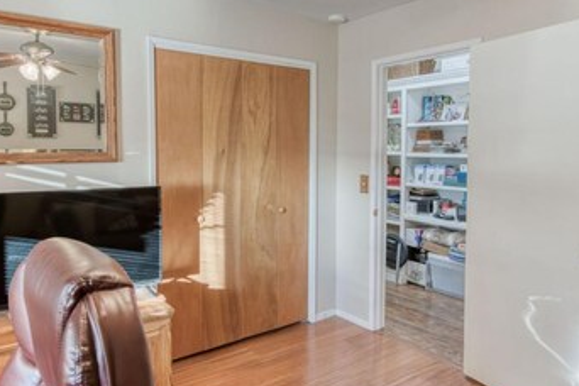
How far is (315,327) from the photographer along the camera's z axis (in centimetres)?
385

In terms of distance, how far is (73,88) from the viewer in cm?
279

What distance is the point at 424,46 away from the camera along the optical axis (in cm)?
330

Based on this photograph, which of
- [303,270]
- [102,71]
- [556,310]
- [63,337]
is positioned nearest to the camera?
[63,337]

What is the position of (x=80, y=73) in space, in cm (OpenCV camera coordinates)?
(-114, -64, 281)

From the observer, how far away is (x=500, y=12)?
2.86 metres

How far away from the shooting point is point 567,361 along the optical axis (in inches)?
93.6

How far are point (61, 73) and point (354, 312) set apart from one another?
8.64 feet

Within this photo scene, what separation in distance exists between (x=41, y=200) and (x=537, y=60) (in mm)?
2529

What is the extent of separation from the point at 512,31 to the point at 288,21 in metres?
1.55

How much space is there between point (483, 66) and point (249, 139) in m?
1.57

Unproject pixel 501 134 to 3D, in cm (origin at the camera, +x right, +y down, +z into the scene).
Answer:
(115, -31, 270)

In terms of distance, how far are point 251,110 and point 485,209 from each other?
65.9 inches

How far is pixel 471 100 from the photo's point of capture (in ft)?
9.46

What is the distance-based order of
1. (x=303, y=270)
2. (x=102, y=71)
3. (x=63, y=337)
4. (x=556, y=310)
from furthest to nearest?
(x=303, y=270) > (x=102, y=71) > (x=556, y=310) > (x=63, y=337)

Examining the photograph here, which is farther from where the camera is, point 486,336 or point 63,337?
point 486,336

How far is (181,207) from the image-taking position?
324cm

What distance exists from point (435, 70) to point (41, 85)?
3.45 m

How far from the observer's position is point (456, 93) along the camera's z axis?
491 cm

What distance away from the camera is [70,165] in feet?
9.14

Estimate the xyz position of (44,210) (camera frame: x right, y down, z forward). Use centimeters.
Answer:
(-119, 9, 246)

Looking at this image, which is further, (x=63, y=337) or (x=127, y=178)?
(x=127, y=178)

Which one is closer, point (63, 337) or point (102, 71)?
point (63, 337)
